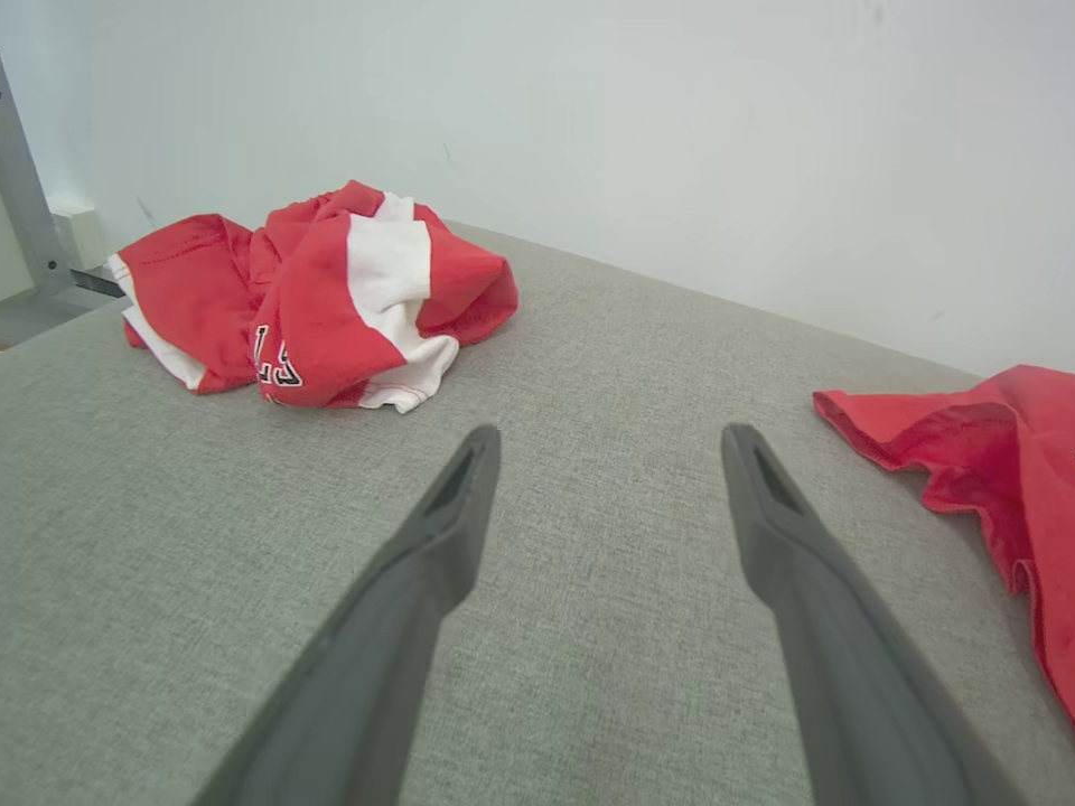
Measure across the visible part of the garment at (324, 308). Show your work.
Actual size ≈ 18.4 cm
Opposite edges: (146, 348), (508, 268)
Apparent size = √((508 - 146)² + (348 - 268)²) = 371 px
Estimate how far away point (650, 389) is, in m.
0.31
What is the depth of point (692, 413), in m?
0.30
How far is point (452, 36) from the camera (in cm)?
55.4
